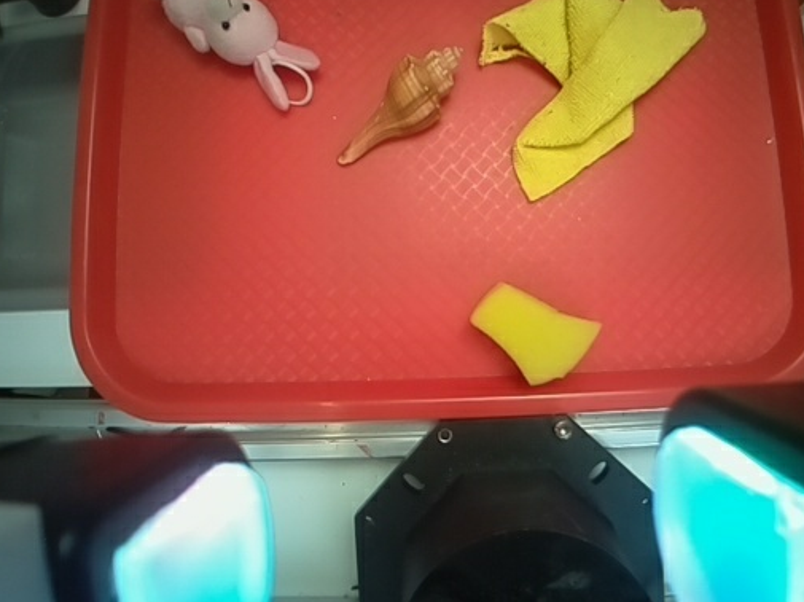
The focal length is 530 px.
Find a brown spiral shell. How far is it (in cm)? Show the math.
Pixel: (403, 105)
Endpoints: (384, 96), (431, 126)
Size in pixels = √((431 - 384)² + (126 - 96)²) = 56 px
Physical size ≈ 2.8 cm
Depth = focal length · physical size / size in pixels = 530 · 2.8 / 56 = 26.5 cm
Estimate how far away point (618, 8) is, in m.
0.269
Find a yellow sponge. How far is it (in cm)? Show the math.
Pixel: (532, 330)
Endpoints: (471, 314), (580, 360)
Size in pixels = √((580 - 471)² + (360 - 314)²) = 118 px
Physical size ≈ 5.7 cm
Depth = focal length · physical size / size in pixels = 530 · 5.7 / 118 = 25.6 cm
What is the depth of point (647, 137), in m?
0.285
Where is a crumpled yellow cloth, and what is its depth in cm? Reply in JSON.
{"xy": [596, 66], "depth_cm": 26.5}
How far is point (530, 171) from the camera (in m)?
0.280
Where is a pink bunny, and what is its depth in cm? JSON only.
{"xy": [220, 18], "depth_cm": 25.9}
